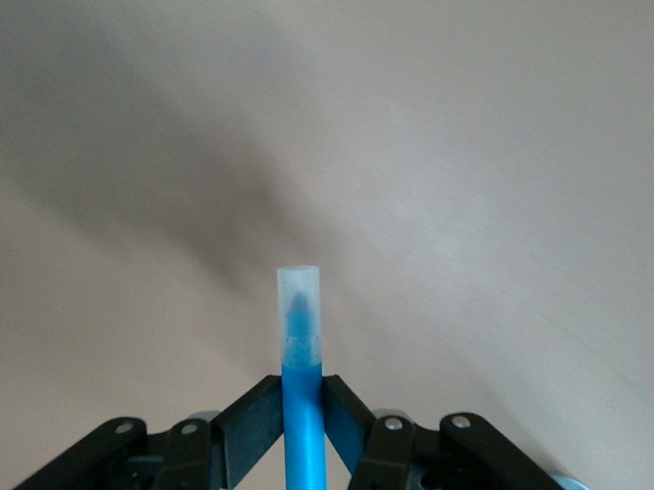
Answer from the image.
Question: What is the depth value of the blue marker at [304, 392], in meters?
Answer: 0.141 meters

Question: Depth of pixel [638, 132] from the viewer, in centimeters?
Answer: 22.4 centimeters

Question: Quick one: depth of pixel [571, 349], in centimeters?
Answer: 26.4 centimeters

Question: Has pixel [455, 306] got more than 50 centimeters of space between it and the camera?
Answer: no

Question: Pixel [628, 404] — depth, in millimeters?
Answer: 280 millimeters

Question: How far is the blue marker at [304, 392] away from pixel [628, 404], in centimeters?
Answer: 27.0 centimeters

